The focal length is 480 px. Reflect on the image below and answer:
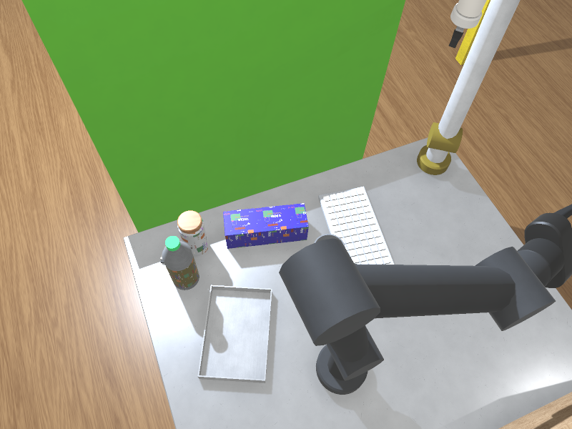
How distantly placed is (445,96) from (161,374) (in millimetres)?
2148

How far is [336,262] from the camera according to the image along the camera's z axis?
0.531 metres

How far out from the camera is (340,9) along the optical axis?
1.331 meters

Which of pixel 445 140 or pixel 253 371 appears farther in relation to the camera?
pixel 445 140

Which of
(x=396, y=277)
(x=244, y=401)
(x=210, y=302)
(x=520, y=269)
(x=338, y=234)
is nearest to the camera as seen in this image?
(x=396, y=277)

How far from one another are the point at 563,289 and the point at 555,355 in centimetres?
108.7

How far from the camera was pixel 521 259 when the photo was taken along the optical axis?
0.690 m

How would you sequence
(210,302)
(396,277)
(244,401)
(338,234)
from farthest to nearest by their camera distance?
(338,234) > (210,302) > (244,401) > (396,277)

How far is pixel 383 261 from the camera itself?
1.187m

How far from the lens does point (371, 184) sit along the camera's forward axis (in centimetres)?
132.3

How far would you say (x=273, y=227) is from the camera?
1.164 meters

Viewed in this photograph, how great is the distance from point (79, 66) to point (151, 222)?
30.48 inches

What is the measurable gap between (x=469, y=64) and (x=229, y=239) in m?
0.686

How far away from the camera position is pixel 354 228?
1.235 m

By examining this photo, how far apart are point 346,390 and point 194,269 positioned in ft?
1.411

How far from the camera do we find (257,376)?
1050mm

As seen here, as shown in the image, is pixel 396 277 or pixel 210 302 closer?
pixel 396 277

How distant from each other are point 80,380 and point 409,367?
51.03 inches

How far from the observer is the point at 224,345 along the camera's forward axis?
108.2 cm

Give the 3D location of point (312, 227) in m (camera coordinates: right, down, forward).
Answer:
(0.068, 0.033, 1.250)

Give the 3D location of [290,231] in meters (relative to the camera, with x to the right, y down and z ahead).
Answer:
(0.011, 0.041, 1.175)

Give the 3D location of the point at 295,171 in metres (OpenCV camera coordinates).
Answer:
(0.039, -0.172, 1.929)
